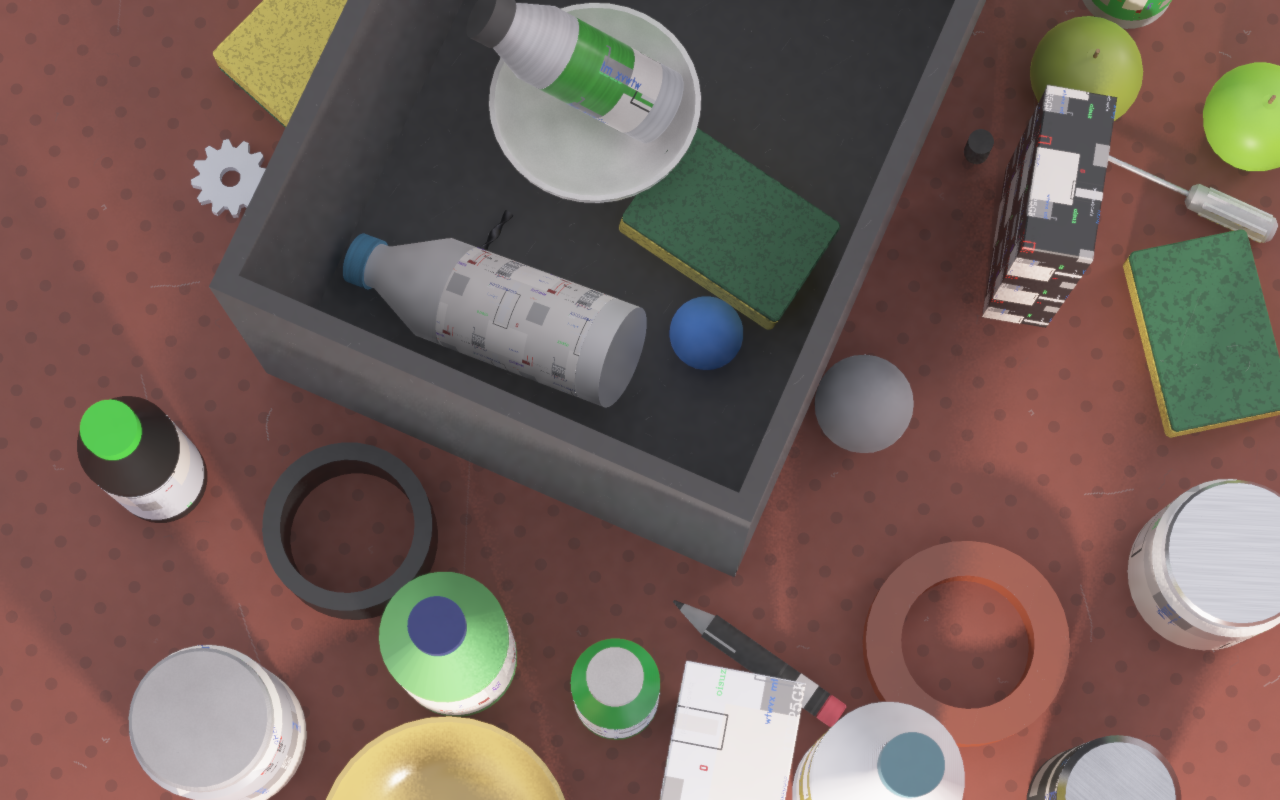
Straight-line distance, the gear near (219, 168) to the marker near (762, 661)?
~0.43 m.
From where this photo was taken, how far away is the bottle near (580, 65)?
~1.49 m.
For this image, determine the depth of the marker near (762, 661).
~1.54 m.
